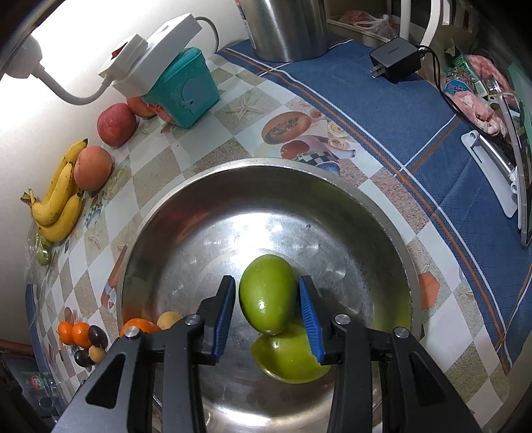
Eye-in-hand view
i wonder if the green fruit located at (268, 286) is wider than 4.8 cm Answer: no
